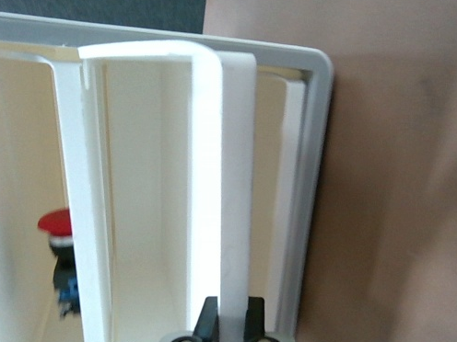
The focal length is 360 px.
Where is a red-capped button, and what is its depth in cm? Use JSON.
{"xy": [55, 222], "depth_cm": 24.3}
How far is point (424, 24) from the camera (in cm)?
16.4
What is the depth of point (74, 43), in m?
0.171
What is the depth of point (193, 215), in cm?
21.5
